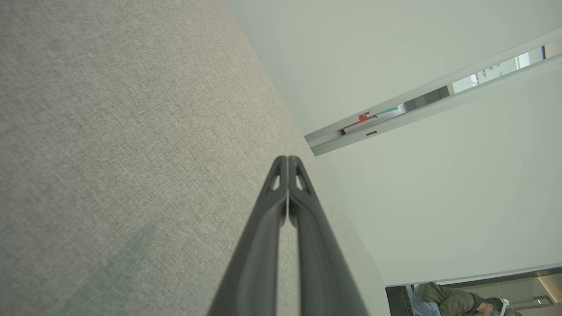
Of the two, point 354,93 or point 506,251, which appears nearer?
point 354,93

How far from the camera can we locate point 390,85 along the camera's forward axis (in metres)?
0.633

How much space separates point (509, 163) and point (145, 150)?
1015 mm

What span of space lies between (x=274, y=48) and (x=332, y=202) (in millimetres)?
483

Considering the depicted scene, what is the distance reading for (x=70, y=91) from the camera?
0.427ft

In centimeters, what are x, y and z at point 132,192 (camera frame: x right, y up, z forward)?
(-10.1, -2.8, 14.3)

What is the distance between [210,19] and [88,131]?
0.815 feet

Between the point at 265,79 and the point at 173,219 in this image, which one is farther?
the point at 265,79

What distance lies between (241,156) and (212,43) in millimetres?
160

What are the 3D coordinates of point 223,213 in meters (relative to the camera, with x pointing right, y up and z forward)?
(-0.054, -0.058, 0.199)

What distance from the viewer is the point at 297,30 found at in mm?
610

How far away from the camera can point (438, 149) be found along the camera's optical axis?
71.3cm

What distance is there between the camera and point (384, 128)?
705 millimetres

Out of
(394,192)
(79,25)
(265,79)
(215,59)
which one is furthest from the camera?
(394,192)

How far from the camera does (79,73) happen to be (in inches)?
5.42

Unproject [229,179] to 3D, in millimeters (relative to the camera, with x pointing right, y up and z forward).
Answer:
(-52, -29, 220)

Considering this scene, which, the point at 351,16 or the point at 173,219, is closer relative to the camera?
the point at 173,219

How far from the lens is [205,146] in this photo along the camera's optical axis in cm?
20.7

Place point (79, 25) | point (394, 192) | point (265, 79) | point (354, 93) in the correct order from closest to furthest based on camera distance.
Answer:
point (79, 25) < point (265, 79) < point (354, 93) < point (394, 192)

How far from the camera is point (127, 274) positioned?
0.128 meters

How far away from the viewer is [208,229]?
0.597ft

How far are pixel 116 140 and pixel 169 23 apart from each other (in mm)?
152

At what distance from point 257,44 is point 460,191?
88.4 centimetres
